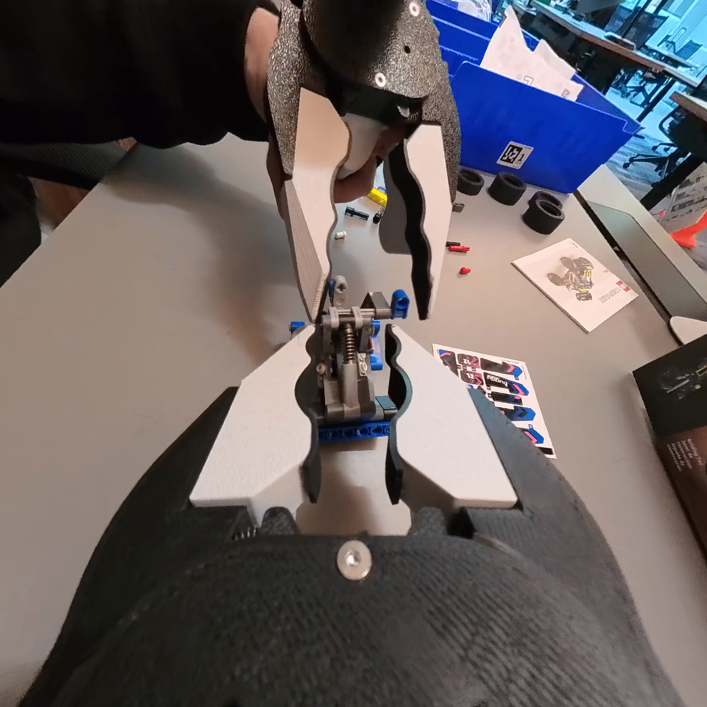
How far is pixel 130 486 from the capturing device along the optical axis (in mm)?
138

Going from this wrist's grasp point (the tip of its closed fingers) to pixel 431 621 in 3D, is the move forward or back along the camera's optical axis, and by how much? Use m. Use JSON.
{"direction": "back", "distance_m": 0.110}

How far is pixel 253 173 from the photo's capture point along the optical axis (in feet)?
0.964

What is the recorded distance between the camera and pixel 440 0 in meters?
0.597

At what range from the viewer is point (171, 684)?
0.124ft

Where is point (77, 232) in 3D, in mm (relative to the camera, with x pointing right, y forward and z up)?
(-190, 204, 83)

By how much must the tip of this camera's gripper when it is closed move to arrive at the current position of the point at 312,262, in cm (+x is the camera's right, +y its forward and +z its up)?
(-2.0, -1.2, 2.9)

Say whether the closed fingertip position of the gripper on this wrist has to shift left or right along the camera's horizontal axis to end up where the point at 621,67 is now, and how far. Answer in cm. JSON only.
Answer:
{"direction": "right", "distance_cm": 217.9}

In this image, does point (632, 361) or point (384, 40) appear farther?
point (632, 361)

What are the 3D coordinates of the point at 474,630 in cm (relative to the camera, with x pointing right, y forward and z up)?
(1.7, 4.2, -4.0)

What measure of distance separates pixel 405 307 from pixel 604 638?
0.405ft

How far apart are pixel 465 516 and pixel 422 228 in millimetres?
142

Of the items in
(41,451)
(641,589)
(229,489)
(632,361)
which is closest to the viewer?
(229,489)

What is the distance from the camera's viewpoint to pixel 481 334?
254 millimetres

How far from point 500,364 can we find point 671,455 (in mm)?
138

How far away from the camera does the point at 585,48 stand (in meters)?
2.382

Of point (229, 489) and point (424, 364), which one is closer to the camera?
point (229, 489)

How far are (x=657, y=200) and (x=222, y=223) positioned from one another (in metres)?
2.657

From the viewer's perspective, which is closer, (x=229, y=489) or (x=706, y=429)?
(x=229, y=489)

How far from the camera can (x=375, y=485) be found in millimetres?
166

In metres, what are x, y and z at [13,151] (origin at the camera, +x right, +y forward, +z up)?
(-0.306, 0.267, 0.181)

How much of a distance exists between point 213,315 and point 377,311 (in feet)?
0.384

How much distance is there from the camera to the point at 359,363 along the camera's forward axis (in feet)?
0.485

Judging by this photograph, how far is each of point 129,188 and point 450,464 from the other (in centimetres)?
30.9

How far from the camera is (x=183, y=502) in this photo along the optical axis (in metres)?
0.062

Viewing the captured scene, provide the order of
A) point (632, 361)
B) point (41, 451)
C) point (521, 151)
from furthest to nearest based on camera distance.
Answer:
point (521, 151)
point (632, 361)
point (41, 451)

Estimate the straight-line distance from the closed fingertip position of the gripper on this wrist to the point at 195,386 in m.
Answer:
0.098
